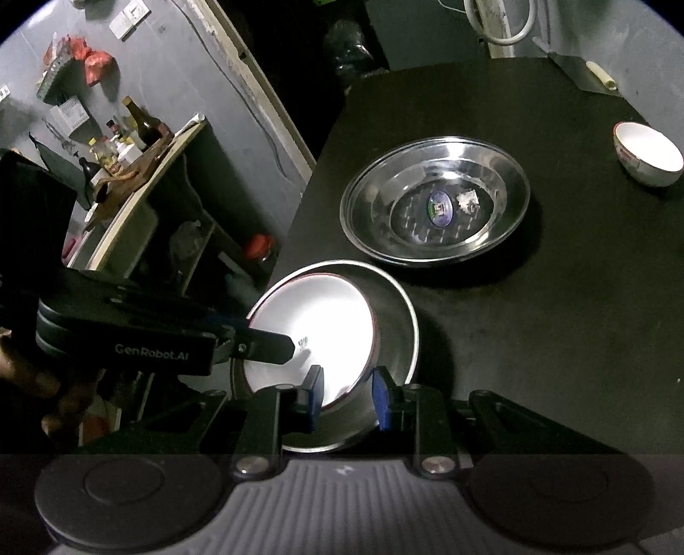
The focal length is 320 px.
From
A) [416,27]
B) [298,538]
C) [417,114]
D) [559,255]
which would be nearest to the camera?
[298,538]

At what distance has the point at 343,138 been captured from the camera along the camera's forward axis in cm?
42.0

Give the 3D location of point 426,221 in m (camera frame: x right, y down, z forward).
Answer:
(0.069, -0.065, 0.264)

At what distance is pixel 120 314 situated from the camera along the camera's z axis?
11.0cm

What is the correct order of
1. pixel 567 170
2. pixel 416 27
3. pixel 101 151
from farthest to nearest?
1. pixel 101 151
2. pixel 416 27
3. pixel 567 170

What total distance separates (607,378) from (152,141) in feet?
4.384

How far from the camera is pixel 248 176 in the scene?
1.129m

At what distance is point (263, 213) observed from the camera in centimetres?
129.5

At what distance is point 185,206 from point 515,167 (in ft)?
3.951

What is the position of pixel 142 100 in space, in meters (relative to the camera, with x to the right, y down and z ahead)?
(-0.751, -0.720, 0.818)

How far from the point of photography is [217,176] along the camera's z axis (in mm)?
1131

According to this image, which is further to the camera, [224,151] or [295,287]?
[224,151]

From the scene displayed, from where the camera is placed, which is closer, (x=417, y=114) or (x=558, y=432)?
(x=558, y=432)

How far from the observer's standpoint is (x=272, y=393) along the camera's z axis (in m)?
0.092

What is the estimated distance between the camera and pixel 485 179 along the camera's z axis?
0.254 metres

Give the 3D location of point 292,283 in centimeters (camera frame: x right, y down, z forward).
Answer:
(-3.3, -0.8, 18.8)

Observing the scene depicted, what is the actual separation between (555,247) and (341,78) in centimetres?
170.4

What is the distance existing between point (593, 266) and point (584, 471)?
0.213m

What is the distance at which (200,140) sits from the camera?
98.1 cm

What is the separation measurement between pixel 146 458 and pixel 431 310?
209 millimetres

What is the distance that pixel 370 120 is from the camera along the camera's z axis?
0.427m

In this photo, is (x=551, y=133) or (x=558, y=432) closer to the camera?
(x=558, y=432)

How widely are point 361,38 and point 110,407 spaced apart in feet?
6.813
